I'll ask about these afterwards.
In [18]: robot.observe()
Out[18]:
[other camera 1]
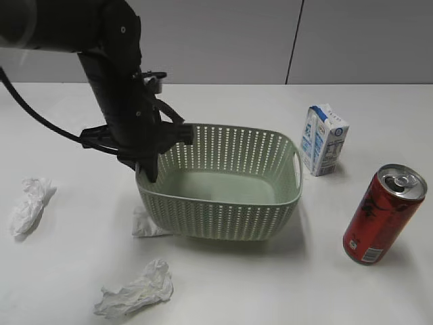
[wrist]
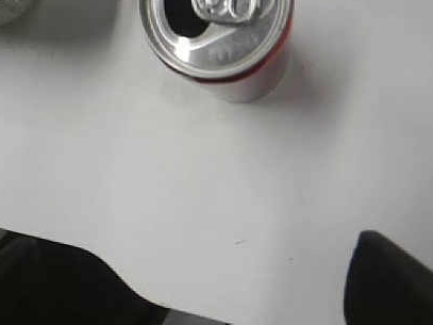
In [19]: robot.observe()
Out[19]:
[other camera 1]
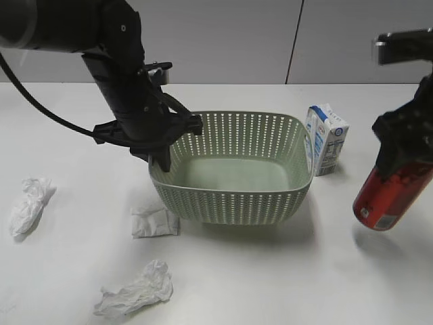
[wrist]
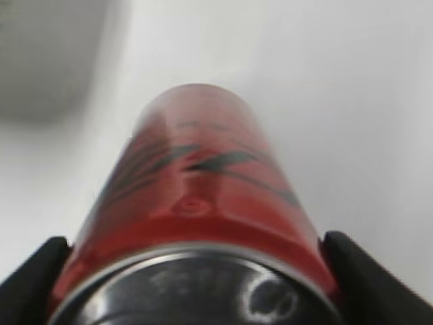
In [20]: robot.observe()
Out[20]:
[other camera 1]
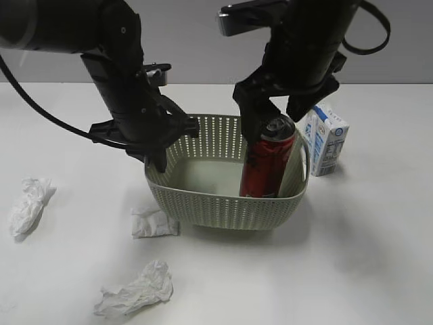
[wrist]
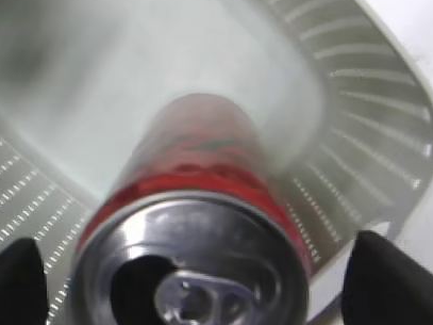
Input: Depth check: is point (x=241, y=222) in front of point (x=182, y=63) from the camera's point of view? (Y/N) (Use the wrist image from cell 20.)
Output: Y.
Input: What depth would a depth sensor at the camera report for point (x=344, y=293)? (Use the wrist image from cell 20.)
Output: Roughly 4.8 in.
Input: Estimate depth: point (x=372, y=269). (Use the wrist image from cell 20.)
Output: Around 4.1 in.
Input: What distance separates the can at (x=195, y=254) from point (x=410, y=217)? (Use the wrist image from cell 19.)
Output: That's roughly 11.0 in.
